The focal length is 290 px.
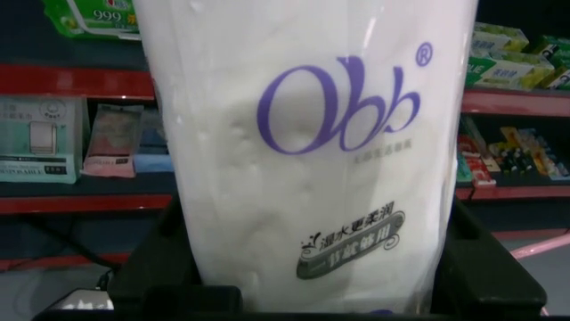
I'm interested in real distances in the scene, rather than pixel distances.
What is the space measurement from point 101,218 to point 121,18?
2.846ft

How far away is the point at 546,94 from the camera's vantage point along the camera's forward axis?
21.30 inches

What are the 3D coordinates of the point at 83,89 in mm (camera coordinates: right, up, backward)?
(-266, 94, -393)

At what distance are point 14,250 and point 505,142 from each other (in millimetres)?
1722

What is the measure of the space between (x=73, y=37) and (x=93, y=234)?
0.820 metres

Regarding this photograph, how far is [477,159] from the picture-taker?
38.78 inches

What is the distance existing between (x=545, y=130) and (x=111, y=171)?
1.517 m

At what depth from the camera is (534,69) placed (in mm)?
491

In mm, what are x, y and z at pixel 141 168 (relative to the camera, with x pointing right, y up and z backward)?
(-351, -22, -733)

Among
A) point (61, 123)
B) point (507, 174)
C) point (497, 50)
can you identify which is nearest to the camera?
point (497, 50)

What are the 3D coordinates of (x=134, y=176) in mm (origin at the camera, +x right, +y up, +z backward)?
(-367, -42, -729)

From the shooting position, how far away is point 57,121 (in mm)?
675

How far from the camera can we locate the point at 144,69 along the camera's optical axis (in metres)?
0.393

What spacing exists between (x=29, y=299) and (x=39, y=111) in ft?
2.318

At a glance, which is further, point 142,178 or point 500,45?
point 142,178

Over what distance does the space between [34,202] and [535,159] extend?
5.124 feet

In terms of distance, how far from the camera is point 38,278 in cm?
99.7

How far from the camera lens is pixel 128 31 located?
1.279 ft

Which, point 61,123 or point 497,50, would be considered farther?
point 61,123

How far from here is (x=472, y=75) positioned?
48.2cm

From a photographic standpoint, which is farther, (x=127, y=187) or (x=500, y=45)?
(x=127, y=187)

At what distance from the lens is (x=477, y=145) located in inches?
40.13

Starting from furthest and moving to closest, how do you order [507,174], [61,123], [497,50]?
1. [507,174]
2. [61,123]
3. [497,50]
